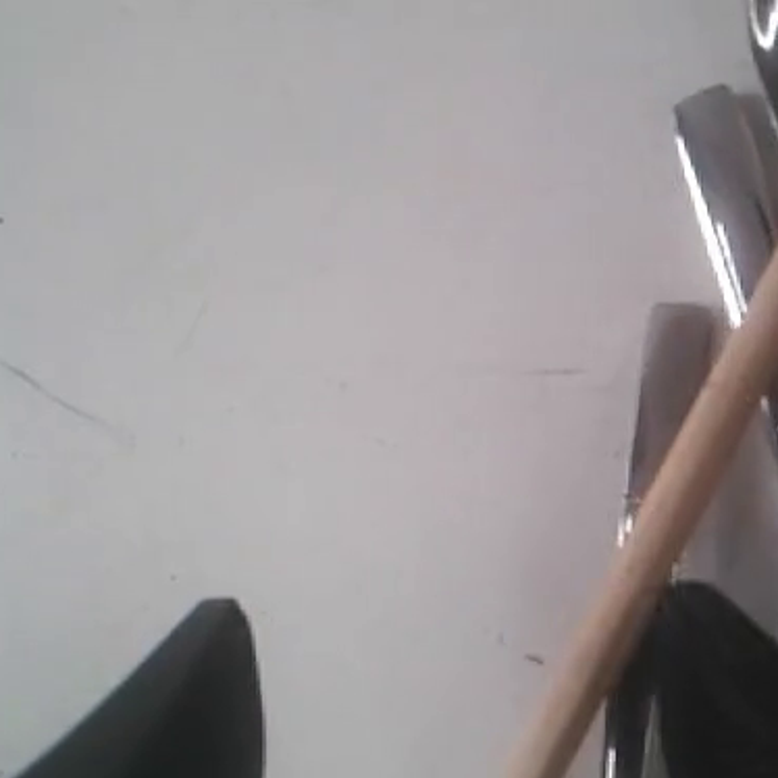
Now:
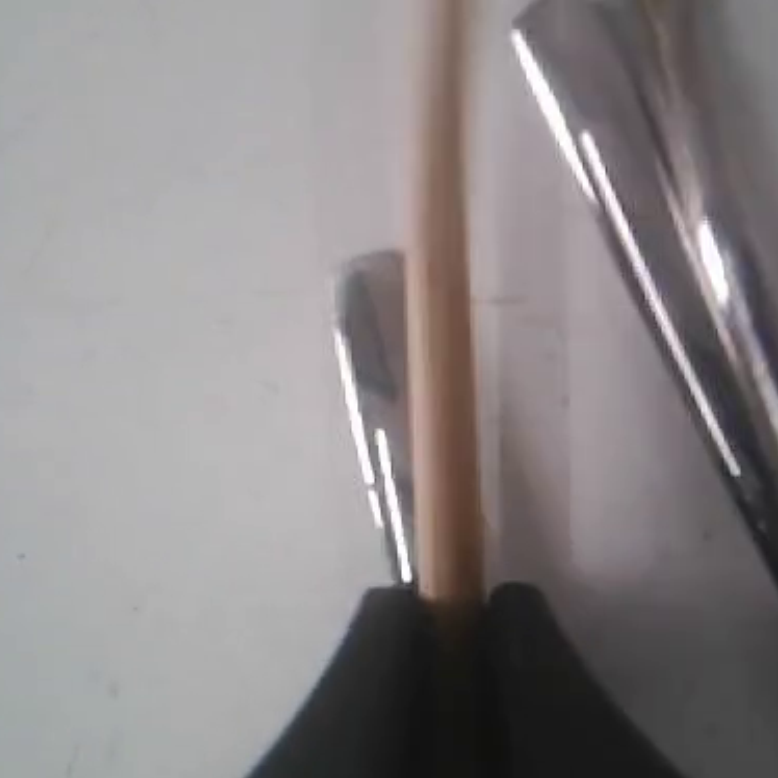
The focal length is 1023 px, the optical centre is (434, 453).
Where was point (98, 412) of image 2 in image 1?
[247, 489]
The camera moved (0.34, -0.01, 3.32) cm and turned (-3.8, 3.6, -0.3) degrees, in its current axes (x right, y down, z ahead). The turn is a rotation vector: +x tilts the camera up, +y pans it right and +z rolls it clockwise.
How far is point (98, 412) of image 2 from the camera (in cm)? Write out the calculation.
Same point in image 1: (247, 489)
Lens distortion: small
Without the rotation = (247, 489) rotated by (3.8, -3.6, 0.3) degrees = (180, 420)
Parallax in x = 180 - 98 = 82 px
Pixels from centre = 180 - 434 = -254 px
Depth = (focal length * move right - pixels from centre * move ahead) / parallax = (1023 * 0.34 - (-254) * 3.32) / 82 = (347.82 - (-843.28)) / 82 = 1191.1 / 82 = 14.5 cm
